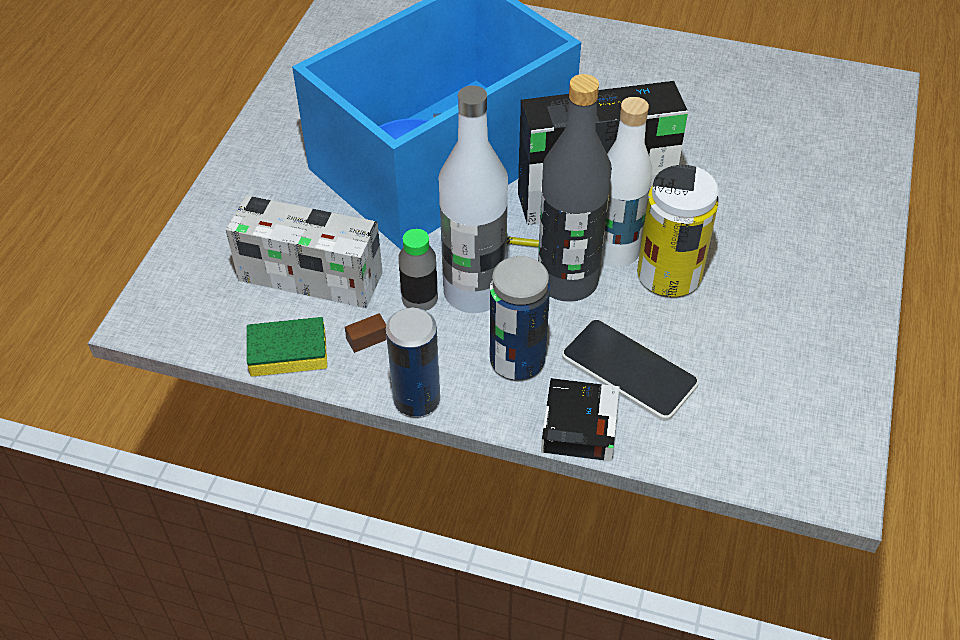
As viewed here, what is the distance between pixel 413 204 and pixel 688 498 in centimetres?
48.2

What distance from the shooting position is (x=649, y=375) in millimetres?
1293

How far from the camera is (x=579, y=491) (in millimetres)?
2079

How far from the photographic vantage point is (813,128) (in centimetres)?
157.3

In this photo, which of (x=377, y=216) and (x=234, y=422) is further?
(x=234, y=422)

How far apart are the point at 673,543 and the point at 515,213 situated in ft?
2.675

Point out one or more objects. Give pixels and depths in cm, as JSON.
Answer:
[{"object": "can", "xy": [413, 361], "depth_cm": 118.4}, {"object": "jar", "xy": [677, 230], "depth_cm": 128.4}]

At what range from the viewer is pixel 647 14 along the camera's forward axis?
9.846 feet

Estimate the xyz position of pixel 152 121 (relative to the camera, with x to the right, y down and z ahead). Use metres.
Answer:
(-0.788, -0.478, 2.735)

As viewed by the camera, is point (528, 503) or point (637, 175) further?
point (528, 503)

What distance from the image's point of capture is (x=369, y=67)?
1470 millimetres

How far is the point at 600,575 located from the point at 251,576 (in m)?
1.229

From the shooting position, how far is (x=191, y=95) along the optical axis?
279.6cm

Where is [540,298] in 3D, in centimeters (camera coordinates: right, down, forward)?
(6.4, -2.3, 120.4)

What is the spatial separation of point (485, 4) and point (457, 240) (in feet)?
1.366

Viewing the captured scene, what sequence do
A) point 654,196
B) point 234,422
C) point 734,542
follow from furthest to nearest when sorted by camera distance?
point 234,422 → point 734,542 → point 654,196

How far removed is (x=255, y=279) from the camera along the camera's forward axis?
4.542 ft

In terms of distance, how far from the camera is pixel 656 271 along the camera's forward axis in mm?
1348
